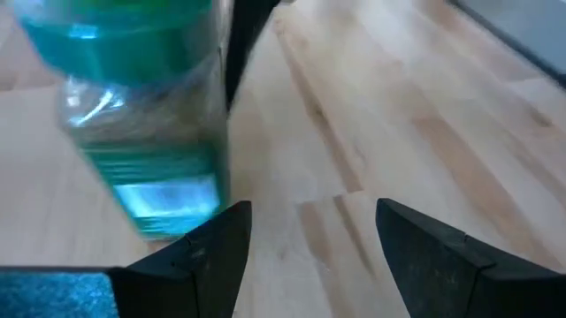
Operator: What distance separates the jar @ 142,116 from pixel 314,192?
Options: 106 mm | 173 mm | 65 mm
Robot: 106 mm
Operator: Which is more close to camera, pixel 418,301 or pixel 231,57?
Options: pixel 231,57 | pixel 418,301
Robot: pixel 418,301
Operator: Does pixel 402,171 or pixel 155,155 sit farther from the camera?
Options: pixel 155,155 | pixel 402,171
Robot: pixel 402,171
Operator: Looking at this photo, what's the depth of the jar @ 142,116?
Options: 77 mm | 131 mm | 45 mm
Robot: 77 mm
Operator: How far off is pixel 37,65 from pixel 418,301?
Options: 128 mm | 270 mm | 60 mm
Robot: 270 mm
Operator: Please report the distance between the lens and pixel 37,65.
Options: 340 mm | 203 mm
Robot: 203 mm
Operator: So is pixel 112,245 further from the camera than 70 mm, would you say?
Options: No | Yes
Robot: Yes
